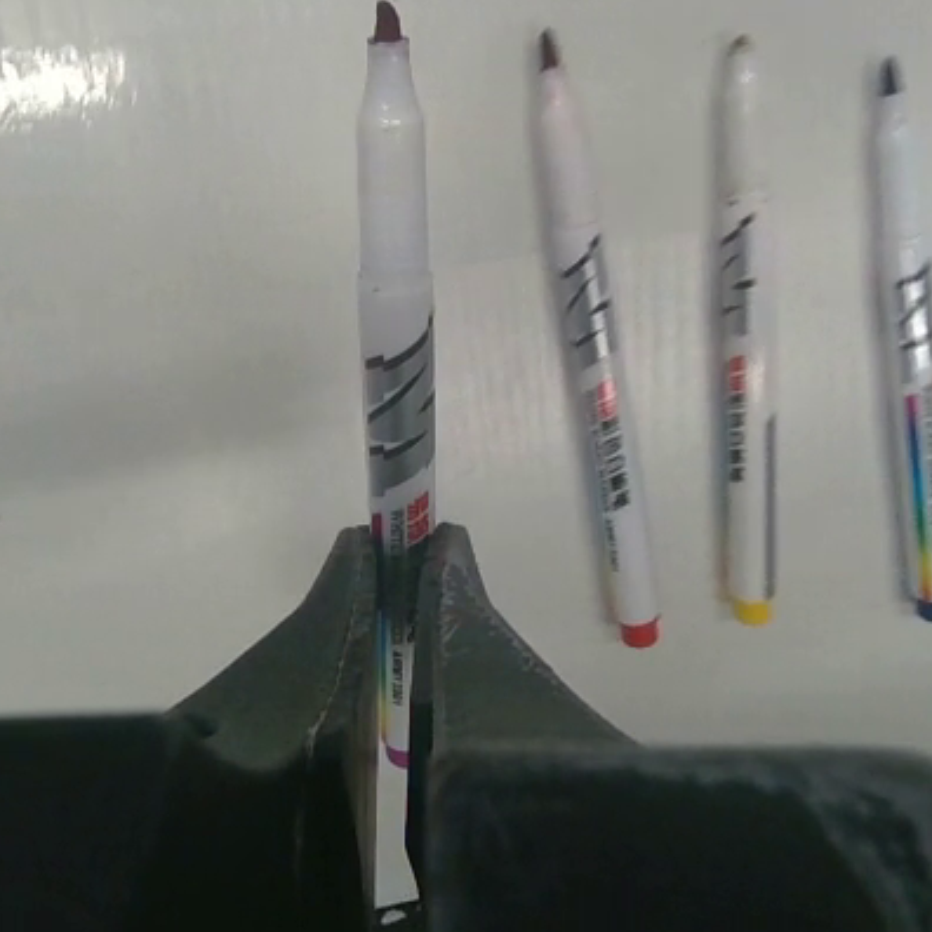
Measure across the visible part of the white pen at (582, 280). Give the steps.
Physical size ≈ 13.4 cm
Edge pixels: (544, 31), (639, 645)
Size in pixels = √((639 − 544)² + (645 − 31)²) = 621 px
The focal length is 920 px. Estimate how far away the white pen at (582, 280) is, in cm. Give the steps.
Distance = focal length × physical size / size in pixels = 920 × 13.4 / 621 = 19.9 cm
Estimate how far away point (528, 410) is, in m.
0.196
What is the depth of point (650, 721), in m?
0.231
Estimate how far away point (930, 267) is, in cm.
19.4
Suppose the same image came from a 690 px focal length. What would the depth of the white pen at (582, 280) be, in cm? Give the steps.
Distance = focal length × physical size / size in pixels = 690 × 13.4 / 621 = 14.9 cm
